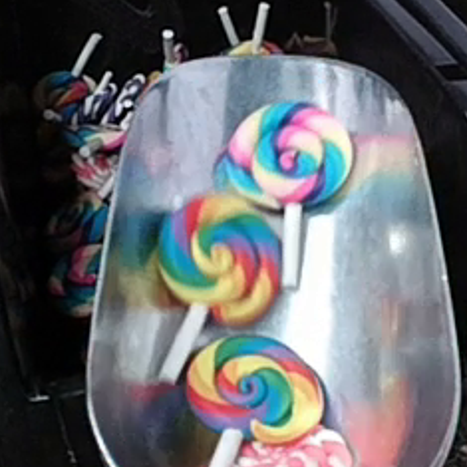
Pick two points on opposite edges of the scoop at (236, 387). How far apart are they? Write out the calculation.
Real span ≈ 5.5 cm
Opposite edges: (90, 387), (458, 387)
Span in the image = 458 − 90 = 368 px
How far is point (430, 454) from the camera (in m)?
0.095
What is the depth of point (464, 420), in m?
0.237
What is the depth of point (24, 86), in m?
0.227
